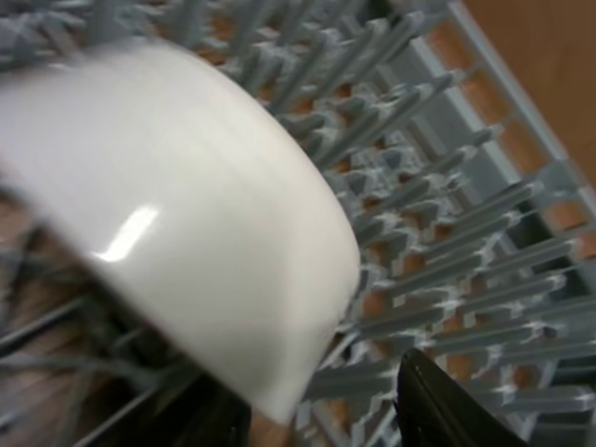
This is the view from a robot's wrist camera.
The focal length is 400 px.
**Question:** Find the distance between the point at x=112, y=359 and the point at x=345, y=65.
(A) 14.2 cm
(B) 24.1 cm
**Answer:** (B)

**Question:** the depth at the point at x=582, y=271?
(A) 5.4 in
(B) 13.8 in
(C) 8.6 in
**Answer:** (B)

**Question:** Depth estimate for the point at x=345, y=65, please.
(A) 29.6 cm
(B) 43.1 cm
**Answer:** (A)

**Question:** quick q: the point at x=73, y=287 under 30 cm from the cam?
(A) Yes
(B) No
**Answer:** (A)

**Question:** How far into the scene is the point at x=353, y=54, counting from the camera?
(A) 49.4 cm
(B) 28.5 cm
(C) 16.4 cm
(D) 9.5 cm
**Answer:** (B)

